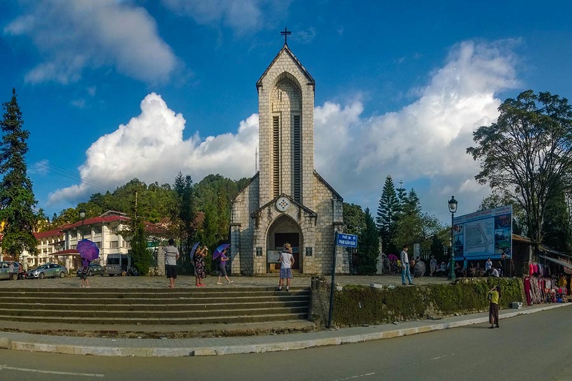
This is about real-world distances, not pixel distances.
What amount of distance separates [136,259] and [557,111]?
32326 millimetres

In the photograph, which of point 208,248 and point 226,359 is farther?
point 208,248

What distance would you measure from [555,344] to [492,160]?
27.7m

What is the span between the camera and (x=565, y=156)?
1407 inches

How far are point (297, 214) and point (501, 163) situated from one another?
1821 cm

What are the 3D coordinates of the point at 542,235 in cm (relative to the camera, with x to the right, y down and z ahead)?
(2452, 428, 4591)

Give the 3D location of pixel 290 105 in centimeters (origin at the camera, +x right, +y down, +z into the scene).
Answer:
(29, -591, 3322)

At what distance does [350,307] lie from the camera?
1506 centimetres

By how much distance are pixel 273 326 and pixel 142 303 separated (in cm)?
437

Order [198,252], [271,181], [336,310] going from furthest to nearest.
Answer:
[271,181] → [198,252] → [336,310]

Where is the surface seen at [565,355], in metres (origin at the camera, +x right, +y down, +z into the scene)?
(6.20, 3.66, 10.64)

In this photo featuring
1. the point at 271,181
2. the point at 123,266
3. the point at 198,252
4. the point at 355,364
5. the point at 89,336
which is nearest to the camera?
the point at 355,364

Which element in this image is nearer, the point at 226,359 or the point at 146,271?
the point at 226,359

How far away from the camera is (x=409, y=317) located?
655 inches

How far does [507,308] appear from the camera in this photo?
2288 cm

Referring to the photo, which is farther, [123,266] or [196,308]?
[123,266]

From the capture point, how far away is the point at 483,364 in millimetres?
9516

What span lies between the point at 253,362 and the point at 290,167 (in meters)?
23.1

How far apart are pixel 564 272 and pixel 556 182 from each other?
6974 mm

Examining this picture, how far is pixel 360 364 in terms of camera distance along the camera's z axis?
968 cm

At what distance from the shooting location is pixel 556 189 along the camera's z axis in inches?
1474

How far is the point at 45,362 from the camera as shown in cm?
978

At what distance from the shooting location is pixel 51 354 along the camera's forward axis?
10781 millimetres
